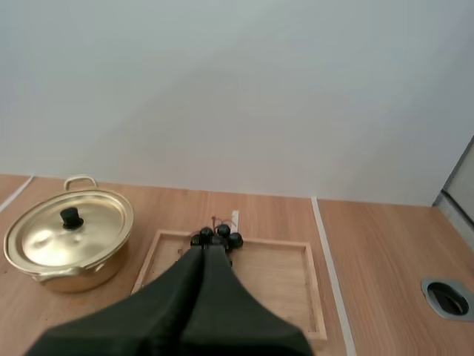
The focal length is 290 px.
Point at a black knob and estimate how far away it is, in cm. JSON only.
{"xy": [69, 215], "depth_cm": 39.9}
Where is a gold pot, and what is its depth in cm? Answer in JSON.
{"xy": [68, 242], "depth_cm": 39.2}
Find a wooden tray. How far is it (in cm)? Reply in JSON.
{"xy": [275, 270], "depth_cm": 45.3}
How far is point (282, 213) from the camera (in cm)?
57.0
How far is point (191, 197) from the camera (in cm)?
59.9
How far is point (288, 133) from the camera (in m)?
0.533
